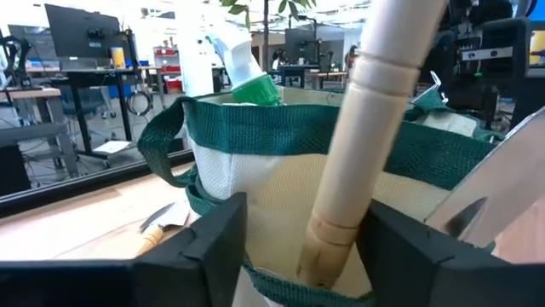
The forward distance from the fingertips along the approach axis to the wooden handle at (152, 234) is 0.158 m.
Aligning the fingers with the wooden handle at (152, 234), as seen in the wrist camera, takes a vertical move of 0.130 m down.
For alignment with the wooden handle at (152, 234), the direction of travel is left.
